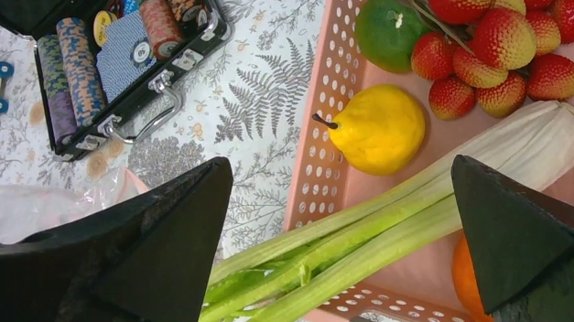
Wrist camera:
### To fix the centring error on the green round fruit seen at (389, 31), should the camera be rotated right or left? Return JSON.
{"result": "right"}

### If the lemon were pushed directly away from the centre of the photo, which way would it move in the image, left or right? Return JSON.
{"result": "right"}

